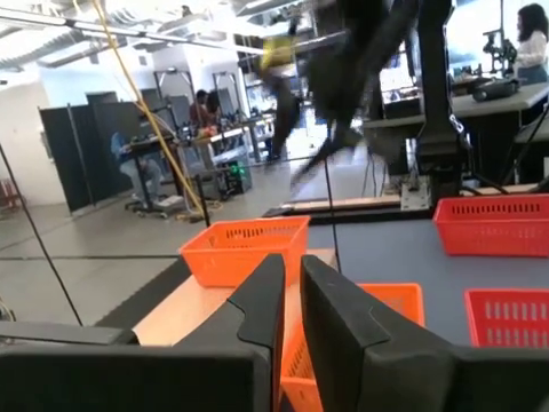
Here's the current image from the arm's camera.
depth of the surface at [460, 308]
42.1 cm

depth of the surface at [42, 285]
289.3 cm

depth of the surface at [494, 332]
34.7 cm

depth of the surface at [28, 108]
447.0 cm

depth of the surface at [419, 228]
65.7 cm

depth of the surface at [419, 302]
35.1 cm

